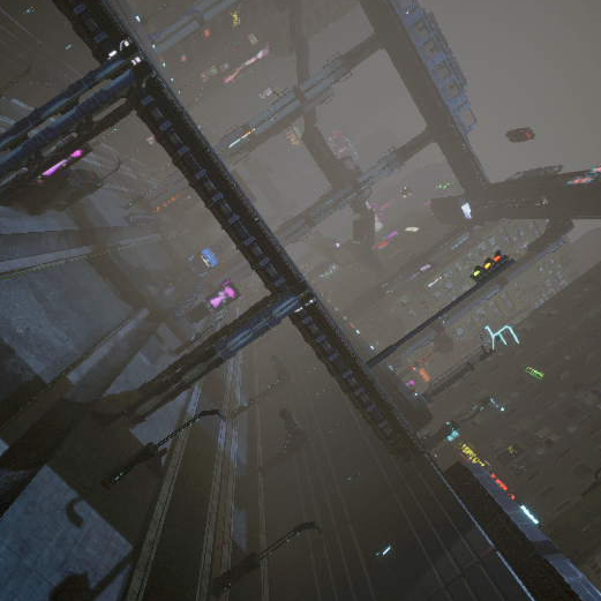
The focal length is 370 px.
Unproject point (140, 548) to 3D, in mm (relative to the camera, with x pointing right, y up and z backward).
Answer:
(-6607, -10175, -15887)

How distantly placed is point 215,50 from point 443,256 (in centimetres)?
6542

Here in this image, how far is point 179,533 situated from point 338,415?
1653 centimetres

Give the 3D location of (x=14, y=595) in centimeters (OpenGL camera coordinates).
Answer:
(-808, -831, -1100)

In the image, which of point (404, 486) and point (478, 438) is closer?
point (404, 486)

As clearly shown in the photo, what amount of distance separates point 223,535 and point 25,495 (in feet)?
39.1

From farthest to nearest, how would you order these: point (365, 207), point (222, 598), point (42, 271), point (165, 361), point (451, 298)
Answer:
1. point (451, 298)
2. point (365, 207)
3. point (165, 361)
4. point (42, 271)
5. point (222, 598)

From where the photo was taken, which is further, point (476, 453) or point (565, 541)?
point (476, 453)

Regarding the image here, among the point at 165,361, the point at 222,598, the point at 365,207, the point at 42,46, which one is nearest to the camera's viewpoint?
the point at 222,598

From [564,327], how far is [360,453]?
95.7ft

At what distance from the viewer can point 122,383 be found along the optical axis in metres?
21.9

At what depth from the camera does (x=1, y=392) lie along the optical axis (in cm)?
1585

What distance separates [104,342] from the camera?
23549 millimetres

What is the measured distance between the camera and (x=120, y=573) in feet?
47.2

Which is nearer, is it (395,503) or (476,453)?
(395,503)

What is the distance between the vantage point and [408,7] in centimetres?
4530

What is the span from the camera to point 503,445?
3364 centimetres

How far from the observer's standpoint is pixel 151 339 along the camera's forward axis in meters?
28.8

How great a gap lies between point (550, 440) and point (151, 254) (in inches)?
1784

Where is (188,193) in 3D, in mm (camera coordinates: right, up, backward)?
(-19150, 18540, -62557)

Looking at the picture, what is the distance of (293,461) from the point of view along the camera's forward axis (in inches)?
1198

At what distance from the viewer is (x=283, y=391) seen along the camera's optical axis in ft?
138

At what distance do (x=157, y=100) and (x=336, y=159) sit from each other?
53037 mm
